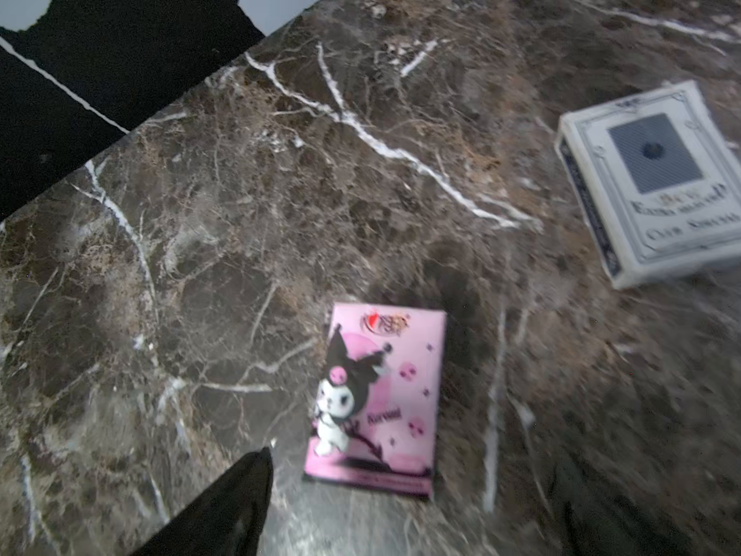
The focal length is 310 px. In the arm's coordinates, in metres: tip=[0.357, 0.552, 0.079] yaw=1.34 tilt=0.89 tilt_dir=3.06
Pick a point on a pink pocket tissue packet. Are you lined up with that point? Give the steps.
Pink pocket tissue packet: at (380, 399)
Going straight down, the gripper lands at: (422, 456)
Gap right in the image ~ -0.016 m
Gap up in the image ~ 0.020 m
Image right, in the arm's axes = (cos(yaw), sin(yaw)) = (cos(1.34), sin(1.34)) = (0.229, 0.973)
Image up, in the arm's axes = (-sin(yaw), cos(yaw)) = (-0.973, 0.229)
Move = gap right * image right + gap up * image up = -0.016 * (0.229, 0.973) + 0.020 * (-0.973, 0.229) = (-0.023, -0.011) m
Goal = tip + move = (0.357, 0.552) + (-0.023, -0.011) = (0.334, 0.541) m
Length of the move = sqrt((-0.023)**2 + (-0.011)**2) = 0.025 m
Lined up (within 0.02 m)? 0.025 >= 0.02, so no
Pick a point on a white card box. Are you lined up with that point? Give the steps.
White card box: at (669, 183)
Going straight down, the gripper lands at: (422, 456)
Gap right in the image ~ 0.117 m
Gap up in the image ~ 0.108 m
Image right, in the arm's axes = (cos(yaw), sin(yaw)) = (cos(1.34), sin(1.34)) = (0.229, 0.973)
Image up, in the arm's axes = (-sin(yaw), cos(yaw)) = (-0.973, 0.229)
Move = gap right * image right + gap up * image up = 0.117 * (0.229, 0.973) + 0.108 * (-0.973, 0.229) = (-0.078, 0.139) m
Goal = tip + move = (0.357, 0.552) + (-0.078, 0.139) = (0.279, 0.691) m
Length of the move = sqrt((-0.078)**2 + 0.139**2) = 0.159 m
Lined up (within 0.02 m)? 0.159 >= 0.02, so no
